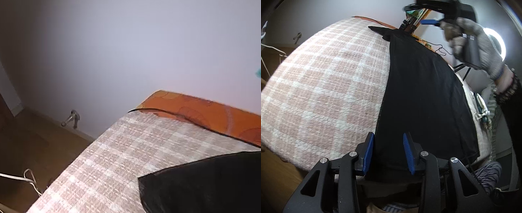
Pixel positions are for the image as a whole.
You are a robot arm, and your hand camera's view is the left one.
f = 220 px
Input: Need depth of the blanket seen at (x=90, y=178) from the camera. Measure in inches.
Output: That's 11.8 inches.
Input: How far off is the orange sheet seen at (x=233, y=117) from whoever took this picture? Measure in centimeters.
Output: It's about 33.2 centimeters away.
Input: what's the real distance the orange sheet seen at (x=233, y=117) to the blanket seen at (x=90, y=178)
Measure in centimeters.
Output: Roughly 24.6 centimeters.
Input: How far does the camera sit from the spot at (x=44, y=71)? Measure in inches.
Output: Estimated at 33.4 inches.
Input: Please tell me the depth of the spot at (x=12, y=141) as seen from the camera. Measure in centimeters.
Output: It's roughly 114.9 centimeters from the lens.
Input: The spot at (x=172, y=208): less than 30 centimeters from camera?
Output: Yes.
